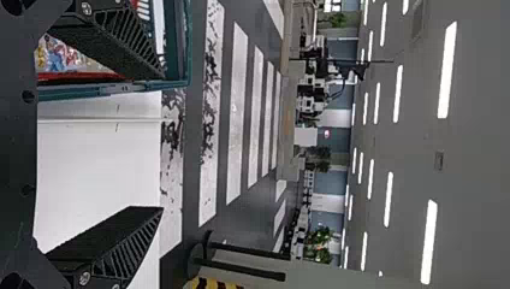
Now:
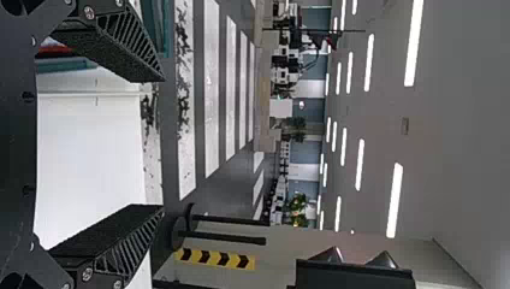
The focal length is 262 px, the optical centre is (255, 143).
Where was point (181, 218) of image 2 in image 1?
[198, 245]
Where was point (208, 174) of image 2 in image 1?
[229, 200]
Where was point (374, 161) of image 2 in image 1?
[404, 197]
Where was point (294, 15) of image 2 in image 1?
[320, 46]
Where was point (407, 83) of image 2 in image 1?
[440, 115]
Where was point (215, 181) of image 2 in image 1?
[236, 208]
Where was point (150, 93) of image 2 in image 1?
[177, 118]
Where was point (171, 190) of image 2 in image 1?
[191, 216]
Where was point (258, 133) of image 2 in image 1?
[281, 161]
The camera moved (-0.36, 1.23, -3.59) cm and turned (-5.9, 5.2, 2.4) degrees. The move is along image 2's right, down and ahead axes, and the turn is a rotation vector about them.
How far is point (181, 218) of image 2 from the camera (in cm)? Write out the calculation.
In image 1: (198, 245)
Lens distortion: small
With the camera's turn undone = (198, 245) rotated by (5.9, -5.2, -2.4) degrees = (179, 220)
Shift in x = 179 − 181 = -2 px, too small to triangulate
Depth by eye ≈ 256.4 cm
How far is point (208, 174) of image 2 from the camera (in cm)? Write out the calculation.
In image 1: (229, 200)
Lens distortion: small
With the camera's turn undone = (229, 200) rotated by (5.9, -5.2, -2.4) degrees = (207, 174)
Shift in x = 207 − 208 = -1 px, too small to triangulate
Depth by eye ≈ 344.3 cm
